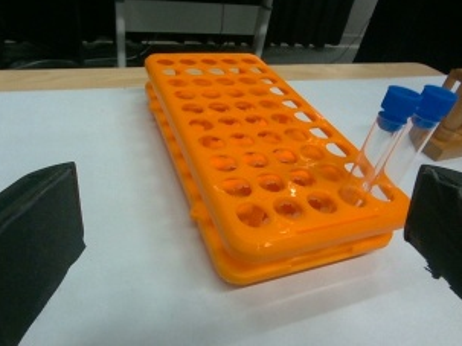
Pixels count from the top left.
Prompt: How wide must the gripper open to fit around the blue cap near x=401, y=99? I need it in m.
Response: Approx. 0.015m.

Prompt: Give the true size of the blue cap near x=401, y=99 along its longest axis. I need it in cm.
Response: Approx. 2.2cm.

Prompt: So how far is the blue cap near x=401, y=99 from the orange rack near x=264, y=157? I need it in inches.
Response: Approx. 3.5in.

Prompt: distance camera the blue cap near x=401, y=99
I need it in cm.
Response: Approx. 15.8cm.

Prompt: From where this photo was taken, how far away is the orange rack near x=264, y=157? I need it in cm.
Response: Approx. 22.3cm.

